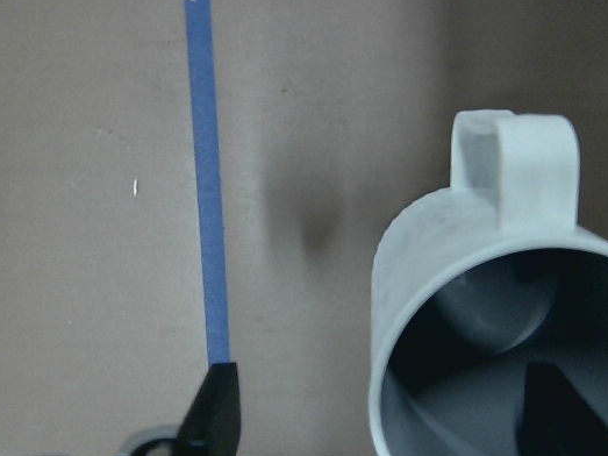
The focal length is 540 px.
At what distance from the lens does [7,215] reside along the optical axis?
9.24 inches

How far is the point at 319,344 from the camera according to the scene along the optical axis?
0.23m

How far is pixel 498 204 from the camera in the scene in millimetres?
128

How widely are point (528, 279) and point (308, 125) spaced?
4.07 inches

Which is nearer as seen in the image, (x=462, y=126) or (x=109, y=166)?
(x=462, y=126)

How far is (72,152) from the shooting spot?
8.80 inches

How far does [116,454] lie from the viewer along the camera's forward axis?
263 millimetres

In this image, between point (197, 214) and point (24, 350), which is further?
point (24, 350)

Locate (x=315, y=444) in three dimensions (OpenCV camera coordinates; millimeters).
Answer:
(5, 98, 250)

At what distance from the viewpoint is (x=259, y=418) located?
0.25 m

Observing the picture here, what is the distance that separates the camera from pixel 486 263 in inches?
8.13

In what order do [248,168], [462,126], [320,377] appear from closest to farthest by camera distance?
[462,126]
[248,168]
[320,377]

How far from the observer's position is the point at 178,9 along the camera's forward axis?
0.666 feet

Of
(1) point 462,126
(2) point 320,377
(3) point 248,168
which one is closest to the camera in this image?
(1) point 462,126

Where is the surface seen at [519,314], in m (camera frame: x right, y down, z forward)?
(0.084, 0.034, 0.209)

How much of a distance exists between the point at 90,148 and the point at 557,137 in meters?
0.18

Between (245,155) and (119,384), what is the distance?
0.12 metres

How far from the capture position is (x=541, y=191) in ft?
0.40

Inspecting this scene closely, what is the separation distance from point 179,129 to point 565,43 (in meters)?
0.15

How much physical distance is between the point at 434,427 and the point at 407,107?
0.11m

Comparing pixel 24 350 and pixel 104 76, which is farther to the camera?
pixel 24 350

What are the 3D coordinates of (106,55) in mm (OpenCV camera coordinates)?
(-76, -66, 211)

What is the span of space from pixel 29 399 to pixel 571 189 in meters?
0.25
